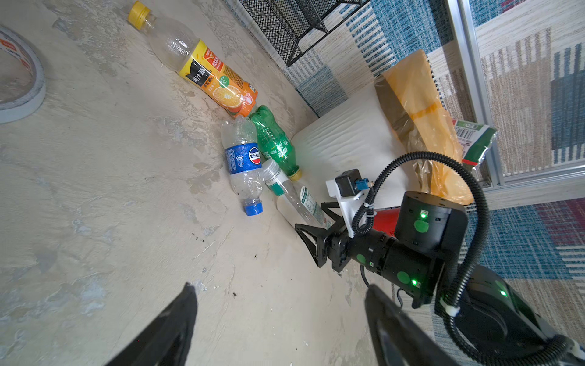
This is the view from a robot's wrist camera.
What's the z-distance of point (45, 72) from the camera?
It's roughly 23 cm from the lens.
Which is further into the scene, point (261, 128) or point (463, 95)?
Point (463, 95) is further.
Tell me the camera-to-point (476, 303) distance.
Point (476, 303) sits about 22 cm away.
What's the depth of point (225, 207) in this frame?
Maybe 34 cm.
